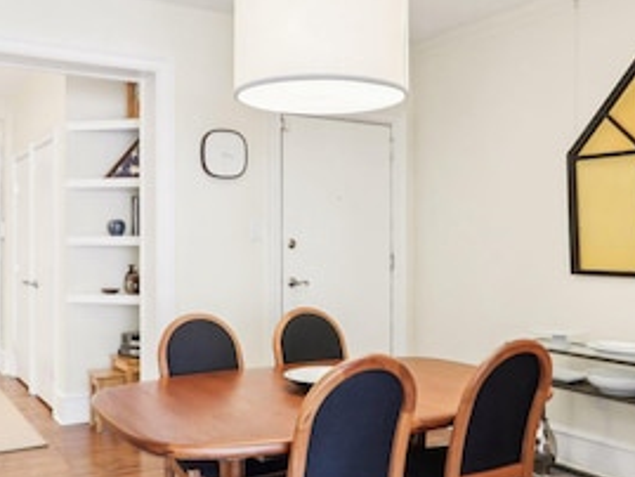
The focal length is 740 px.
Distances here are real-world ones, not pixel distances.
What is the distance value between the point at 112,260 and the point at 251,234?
48.1 inches

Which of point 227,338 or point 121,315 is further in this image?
point 121,315

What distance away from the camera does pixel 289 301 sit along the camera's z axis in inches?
183

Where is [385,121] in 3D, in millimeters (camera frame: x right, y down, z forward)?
(467, -789, 5019)

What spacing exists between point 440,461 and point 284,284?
237cm

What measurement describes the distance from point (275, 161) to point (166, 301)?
3.63ft

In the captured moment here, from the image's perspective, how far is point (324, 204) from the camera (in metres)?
4.79

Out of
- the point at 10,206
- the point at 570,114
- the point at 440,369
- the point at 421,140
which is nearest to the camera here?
the point at 440,369

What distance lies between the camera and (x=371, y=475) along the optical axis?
2000mm

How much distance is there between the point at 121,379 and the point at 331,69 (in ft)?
10.0

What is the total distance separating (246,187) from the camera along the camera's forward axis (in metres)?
4.48

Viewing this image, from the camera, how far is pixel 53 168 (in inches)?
206

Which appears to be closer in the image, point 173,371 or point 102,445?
point 173,371

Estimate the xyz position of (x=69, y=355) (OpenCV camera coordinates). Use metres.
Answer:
(-1.66, 0.79, 4.93)

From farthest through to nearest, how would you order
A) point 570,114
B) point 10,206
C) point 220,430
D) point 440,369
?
1. point 10,206
2. point 570,114
3. point 440,369
4. point 220,430

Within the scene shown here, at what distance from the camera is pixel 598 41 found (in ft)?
12.3

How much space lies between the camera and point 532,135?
13.5ft

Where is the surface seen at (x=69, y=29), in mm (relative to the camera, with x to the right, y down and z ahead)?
(-1298, -1092, 3911)

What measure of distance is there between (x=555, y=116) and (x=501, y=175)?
0.49 metres

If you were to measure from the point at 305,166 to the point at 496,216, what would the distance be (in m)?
1.24

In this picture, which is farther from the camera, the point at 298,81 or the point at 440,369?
the point at 440,369

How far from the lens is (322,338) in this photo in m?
3.38

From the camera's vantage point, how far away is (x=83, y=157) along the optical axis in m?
5.02
